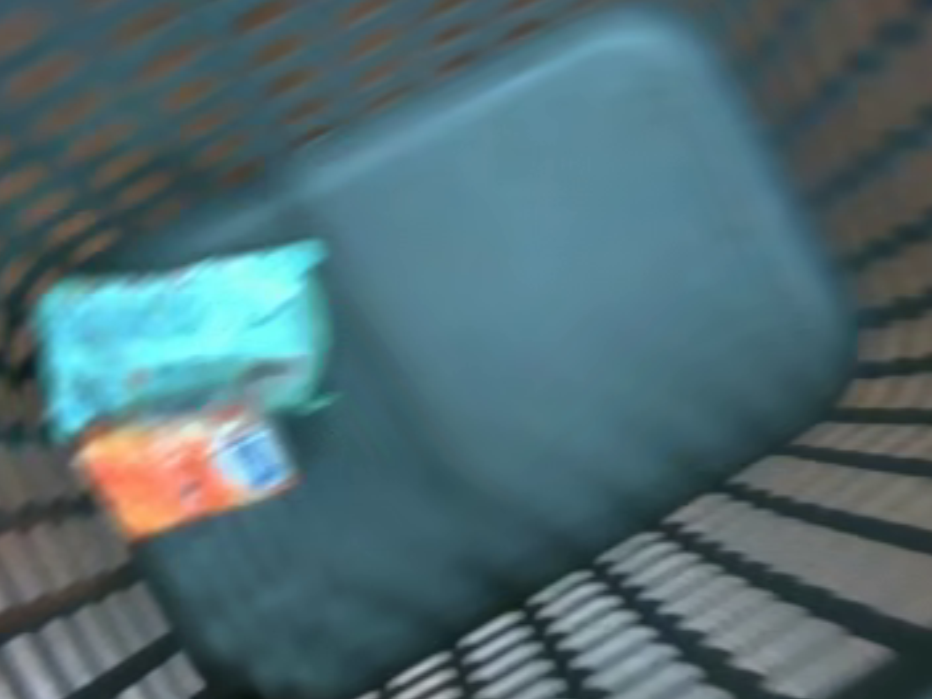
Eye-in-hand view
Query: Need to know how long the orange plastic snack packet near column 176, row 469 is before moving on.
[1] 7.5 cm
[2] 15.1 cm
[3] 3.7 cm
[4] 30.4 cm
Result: [1] 7.5 cm
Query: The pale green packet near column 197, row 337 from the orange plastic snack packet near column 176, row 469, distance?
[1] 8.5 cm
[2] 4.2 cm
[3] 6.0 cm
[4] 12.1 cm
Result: [3] 6.0 cm
